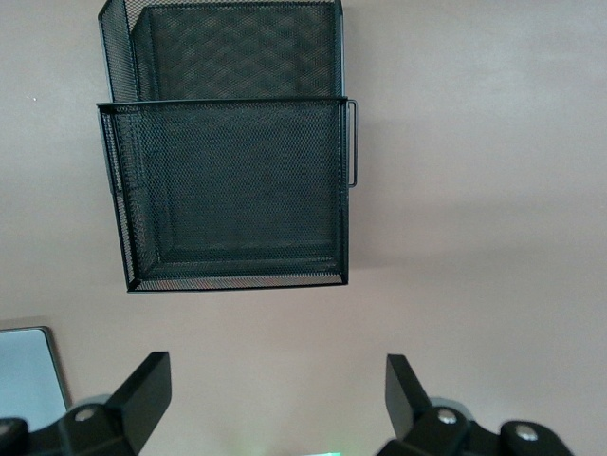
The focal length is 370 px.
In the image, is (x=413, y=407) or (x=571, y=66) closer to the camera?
(x=413, y=407)

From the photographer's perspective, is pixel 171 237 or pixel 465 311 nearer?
pixel 171 237

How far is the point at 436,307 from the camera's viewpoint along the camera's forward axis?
579 millimetres

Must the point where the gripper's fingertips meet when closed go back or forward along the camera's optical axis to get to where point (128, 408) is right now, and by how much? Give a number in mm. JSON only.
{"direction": "back", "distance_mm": 49}

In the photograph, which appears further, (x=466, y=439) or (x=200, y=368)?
(x=200, y=368)

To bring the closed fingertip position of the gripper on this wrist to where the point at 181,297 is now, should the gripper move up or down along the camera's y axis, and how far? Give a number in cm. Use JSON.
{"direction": "down", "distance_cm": 4.6}

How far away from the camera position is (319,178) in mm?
506

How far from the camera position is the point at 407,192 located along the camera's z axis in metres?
0.534

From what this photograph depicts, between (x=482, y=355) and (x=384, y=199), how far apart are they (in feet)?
1.033

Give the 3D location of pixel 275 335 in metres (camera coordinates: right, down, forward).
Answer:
(-0.048, 0.169, 0.584)

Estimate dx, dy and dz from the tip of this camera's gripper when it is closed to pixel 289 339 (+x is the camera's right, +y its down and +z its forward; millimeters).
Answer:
(-15, 116, 422)

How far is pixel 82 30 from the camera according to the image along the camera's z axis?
47.4cm

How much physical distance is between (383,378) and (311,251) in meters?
0.260

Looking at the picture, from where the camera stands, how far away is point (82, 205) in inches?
20.74

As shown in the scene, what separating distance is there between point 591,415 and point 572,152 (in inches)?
18.27

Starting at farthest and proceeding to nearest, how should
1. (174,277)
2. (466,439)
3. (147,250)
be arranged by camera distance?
(147,250) → (174,277) → (466,439)

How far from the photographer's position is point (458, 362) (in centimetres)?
60.5

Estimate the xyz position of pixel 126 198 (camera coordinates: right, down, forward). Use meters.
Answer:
(-0.197, -0.034, 0.402)

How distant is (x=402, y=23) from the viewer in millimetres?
481

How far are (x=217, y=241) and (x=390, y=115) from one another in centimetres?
30.1

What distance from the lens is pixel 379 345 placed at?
593 mm

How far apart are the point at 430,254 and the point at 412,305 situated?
0.285 ft

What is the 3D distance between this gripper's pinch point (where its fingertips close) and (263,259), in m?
0.328

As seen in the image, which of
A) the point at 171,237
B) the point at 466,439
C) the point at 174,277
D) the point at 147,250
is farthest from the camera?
the point at 171,237

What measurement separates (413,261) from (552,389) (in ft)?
1.143

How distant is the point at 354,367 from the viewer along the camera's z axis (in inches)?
23.69

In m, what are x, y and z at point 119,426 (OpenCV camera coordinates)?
(-0.057, 0.060, 0.111)
